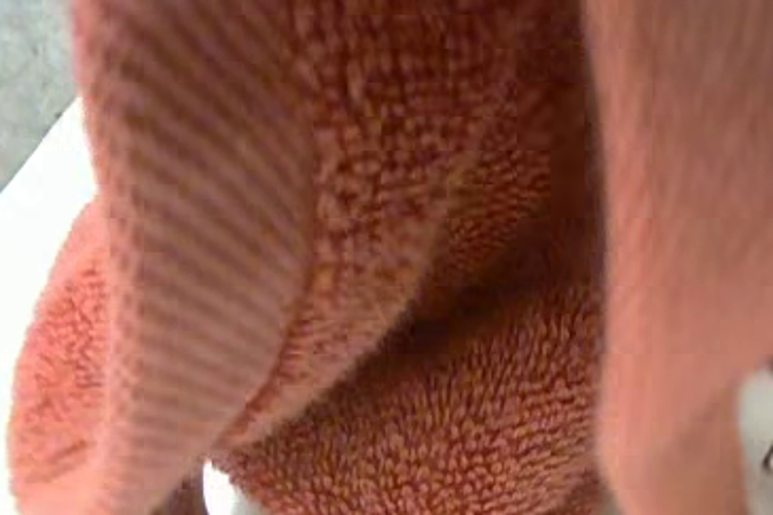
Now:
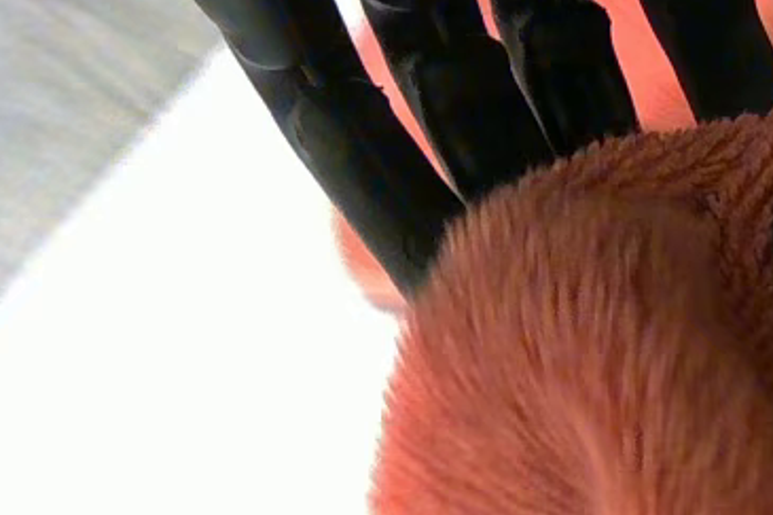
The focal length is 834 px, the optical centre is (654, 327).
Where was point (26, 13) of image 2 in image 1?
out of view
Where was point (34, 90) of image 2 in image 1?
out of view
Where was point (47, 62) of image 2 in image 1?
out of view
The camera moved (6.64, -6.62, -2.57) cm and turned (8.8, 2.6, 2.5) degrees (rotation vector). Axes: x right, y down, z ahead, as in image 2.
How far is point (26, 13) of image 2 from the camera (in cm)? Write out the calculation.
Same point in image 1: out of view, so can't triangulate
Depth by eye ≈ 56.6 cm
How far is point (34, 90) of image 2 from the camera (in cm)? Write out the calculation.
Same point in image 1: out of view, so can't triangulate
Depth by eye ≈ 57.6 cm
